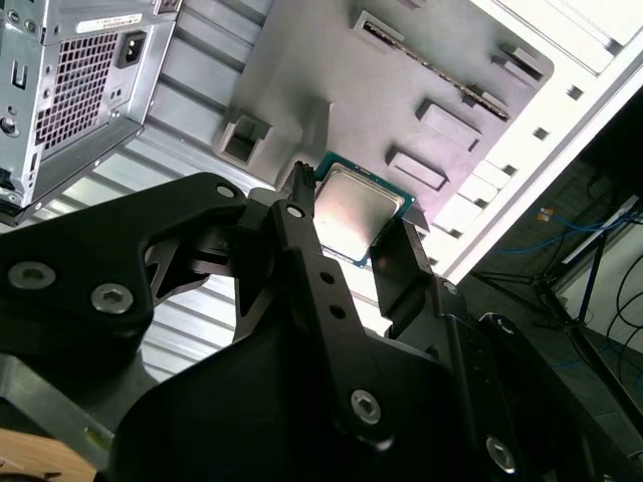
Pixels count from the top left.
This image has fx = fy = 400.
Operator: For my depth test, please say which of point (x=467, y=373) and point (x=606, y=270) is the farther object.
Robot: Point (x=606, y=270).
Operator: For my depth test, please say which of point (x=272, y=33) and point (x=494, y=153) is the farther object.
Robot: Point (x=494, y=153).
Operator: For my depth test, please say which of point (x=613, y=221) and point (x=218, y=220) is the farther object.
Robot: Point (x=613, y=221).
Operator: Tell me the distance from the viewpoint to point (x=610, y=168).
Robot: 1193 mm.
